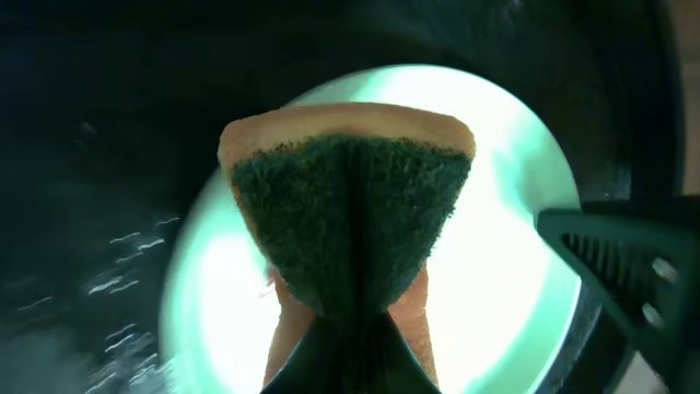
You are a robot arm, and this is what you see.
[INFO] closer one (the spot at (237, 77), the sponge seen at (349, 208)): the sponge seen at (349, 208)
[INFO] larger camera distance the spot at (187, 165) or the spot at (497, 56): the spot at (497, 56)
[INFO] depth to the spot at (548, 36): 16cm
